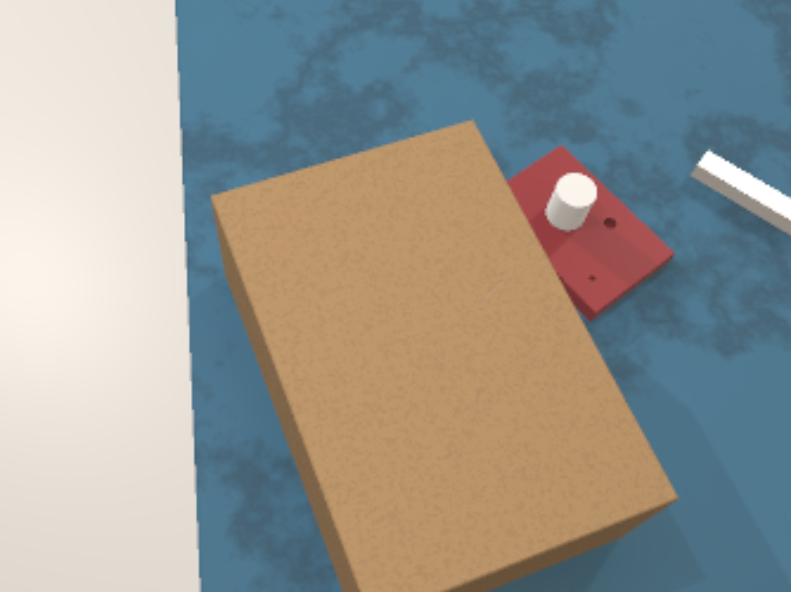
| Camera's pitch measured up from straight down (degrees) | 28 |
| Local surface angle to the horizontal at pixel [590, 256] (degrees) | 0 |
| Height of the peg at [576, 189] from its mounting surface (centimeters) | 2.6 |
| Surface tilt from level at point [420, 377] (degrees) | 0 |
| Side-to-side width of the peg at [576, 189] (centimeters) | 2.5 |
